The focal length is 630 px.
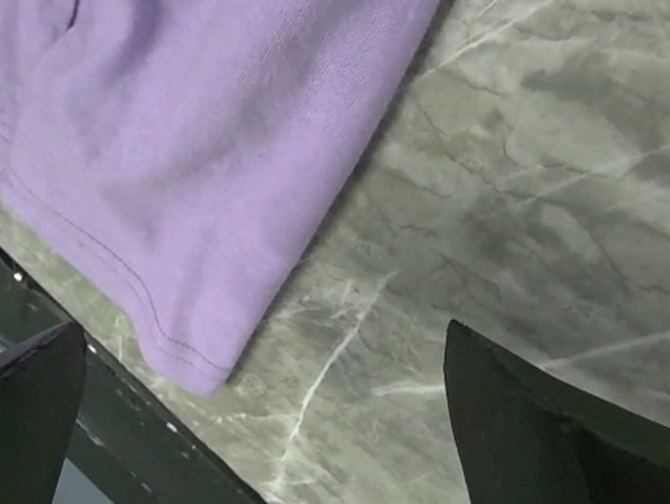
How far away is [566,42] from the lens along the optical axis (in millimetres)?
123

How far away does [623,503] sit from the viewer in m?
0.072

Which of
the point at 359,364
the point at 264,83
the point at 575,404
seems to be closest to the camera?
the point at 575,404

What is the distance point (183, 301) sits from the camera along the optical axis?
214 millimetres

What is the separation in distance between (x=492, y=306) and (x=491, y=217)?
25 mm

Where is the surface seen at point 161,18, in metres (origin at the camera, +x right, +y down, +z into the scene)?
(-0.047, -0.063, 0.164)

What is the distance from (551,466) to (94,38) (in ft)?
0.529

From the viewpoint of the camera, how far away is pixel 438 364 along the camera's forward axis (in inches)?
7.09

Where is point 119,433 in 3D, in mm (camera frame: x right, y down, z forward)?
(-109, 92, 308)

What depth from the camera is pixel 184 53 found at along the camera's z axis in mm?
160

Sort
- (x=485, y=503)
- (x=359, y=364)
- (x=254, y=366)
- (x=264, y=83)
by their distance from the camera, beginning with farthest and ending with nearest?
(x=254, y=366) → (x=359, y=364) → (x=264, y=83) → (x=485, y=503)

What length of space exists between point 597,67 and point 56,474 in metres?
0.135

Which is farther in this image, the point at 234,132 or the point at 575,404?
the point at 234,132

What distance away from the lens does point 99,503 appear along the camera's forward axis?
0.372m

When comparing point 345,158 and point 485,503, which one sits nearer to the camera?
point 485,503

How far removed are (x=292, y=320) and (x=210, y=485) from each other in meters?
0.130

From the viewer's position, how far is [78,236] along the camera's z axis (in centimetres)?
22.7

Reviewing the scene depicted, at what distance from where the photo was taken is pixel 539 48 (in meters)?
0.126

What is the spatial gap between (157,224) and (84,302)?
0.086m

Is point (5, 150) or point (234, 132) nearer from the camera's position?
point (234, 132)

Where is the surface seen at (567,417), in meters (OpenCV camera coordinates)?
(0.033, 0.023, 0.090)

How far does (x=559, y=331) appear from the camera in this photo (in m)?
0.155

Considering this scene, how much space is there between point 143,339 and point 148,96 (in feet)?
0.320
